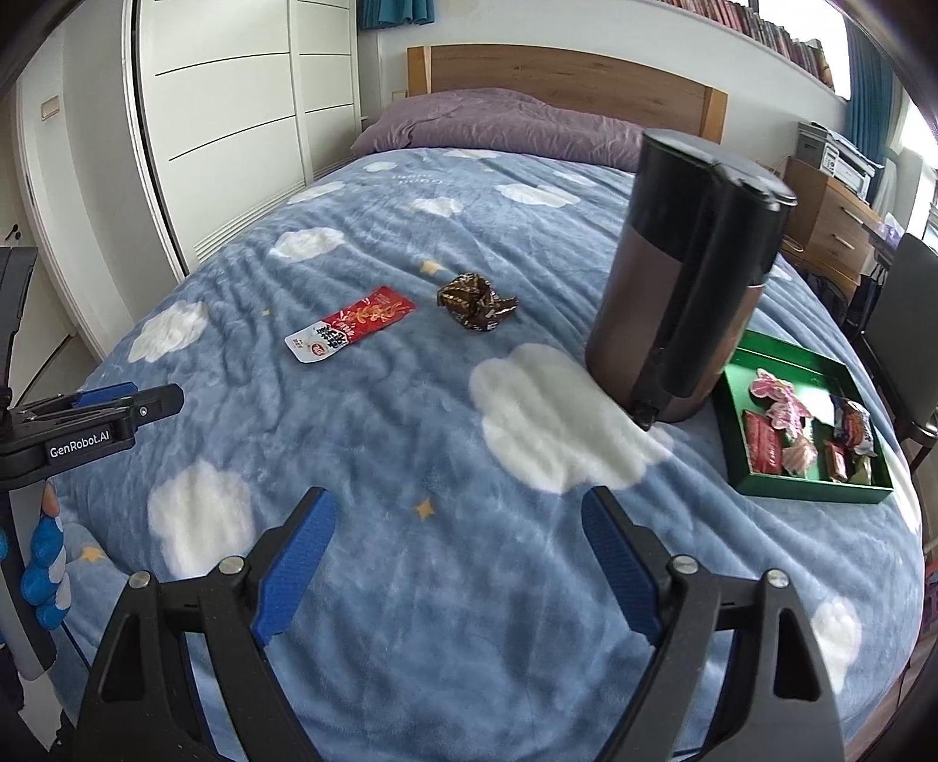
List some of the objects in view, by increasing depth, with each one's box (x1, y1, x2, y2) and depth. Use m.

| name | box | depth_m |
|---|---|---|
| black and brown kettle | [586, 130, 797, 429] | 0.164 |
| crumpled brown wrapper | [437, 273, 518, 331] | 0.343 |
| red snack packet | [285, 285, 415, 363] | 0.395 |
| purple blanket | [352, 89, 643, 172] | 0.977 |

